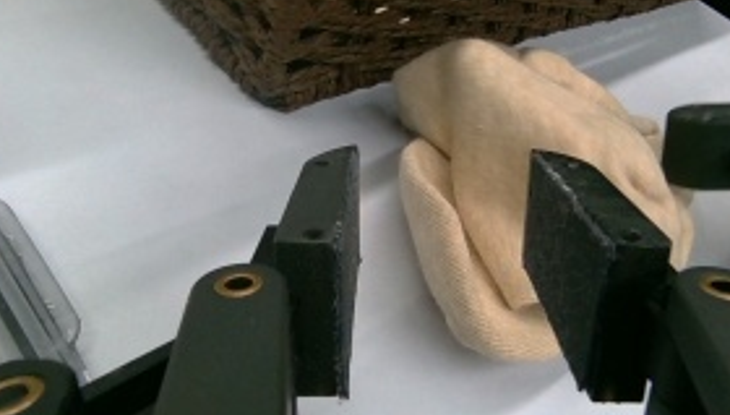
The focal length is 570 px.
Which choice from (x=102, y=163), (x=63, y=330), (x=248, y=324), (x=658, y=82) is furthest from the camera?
(x=658, y=82)

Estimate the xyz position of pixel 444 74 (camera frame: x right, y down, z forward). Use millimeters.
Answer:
(24, -41, 170)

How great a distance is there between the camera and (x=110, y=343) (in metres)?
0.122

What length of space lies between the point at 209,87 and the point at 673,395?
0.157 m

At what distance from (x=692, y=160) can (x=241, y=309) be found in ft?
0.531

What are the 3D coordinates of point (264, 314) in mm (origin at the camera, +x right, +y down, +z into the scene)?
(-11, 12, 66)

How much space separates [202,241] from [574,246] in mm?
96

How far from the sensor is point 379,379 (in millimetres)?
136

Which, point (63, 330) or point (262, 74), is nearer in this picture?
point (63, 330)

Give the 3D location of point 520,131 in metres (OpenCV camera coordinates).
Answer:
(0.044, -0.021, 0.157)

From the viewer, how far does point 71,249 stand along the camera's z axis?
133 mm

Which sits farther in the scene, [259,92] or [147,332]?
[259,92]

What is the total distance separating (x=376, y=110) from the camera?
202 millimetres

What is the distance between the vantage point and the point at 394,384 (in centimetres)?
13.6

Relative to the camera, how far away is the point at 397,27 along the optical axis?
19.4 cm

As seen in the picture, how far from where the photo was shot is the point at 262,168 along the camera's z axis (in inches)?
6.60

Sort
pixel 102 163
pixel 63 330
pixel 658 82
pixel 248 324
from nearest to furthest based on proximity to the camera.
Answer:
pixel 248 324 → pixel 63 330 → pixel 102 163 → pixel 658 82

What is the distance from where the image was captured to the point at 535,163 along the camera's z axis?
0.329 ft

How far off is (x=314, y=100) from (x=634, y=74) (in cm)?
19.0

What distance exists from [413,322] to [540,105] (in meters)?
0.071

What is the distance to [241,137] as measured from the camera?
0.173 metres

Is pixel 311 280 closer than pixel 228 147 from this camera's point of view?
Yes
